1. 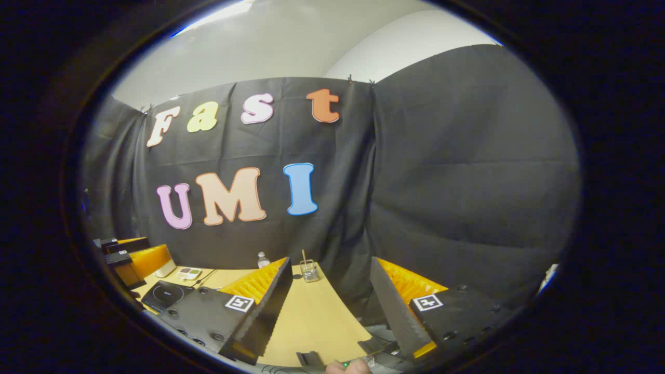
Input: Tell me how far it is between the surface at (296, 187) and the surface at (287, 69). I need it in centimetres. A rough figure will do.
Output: My estimate is 222 cm.
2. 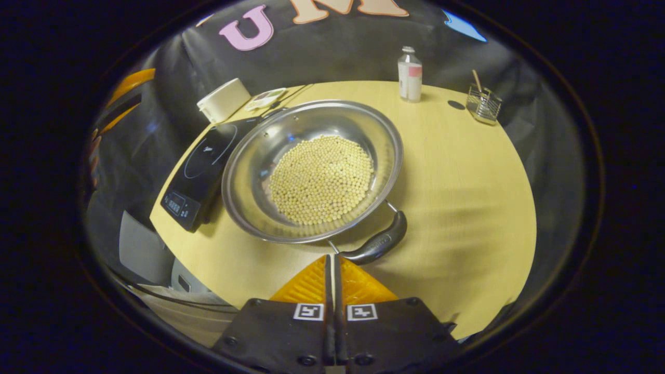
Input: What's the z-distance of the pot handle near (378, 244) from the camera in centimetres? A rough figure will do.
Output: Approximately 16 cm.
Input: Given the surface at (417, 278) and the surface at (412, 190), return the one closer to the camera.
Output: The surface at (417, 278) is closer.
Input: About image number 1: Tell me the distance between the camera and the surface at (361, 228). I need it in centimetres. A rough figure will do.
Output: That's 102 cm.
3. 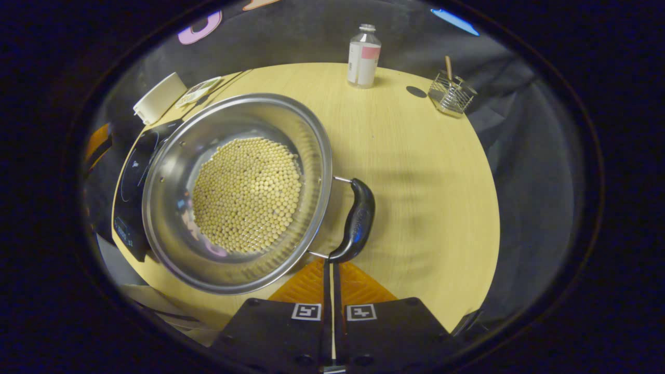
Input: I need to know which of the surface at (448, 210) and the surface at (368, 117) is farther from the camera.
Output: The surface at (368, 117).
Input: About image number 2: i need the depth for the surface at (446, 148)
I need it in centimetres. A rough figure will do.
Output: Approximately 26 cm.
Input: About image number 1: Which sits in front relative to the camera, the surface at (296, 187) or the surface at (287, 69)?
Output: It looks like the surface at (296, 187) is nearer.
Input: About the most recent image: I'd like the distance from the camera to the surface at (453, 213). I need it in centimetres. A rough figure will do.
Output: About 20 cm.
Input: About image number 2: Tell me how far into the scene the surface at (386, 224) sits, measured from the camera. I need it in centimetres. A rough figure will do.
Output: 21 cm.
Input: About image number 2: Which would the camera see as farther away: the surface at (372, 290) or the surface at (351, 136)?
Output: Looks like the surface at (351, 136).
